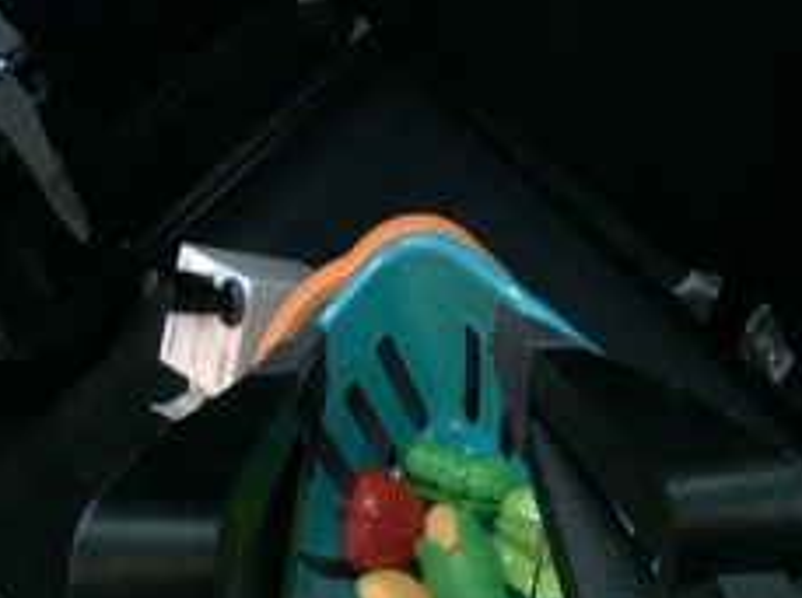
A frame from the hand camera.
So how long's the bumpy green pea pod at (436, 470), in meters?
0.071
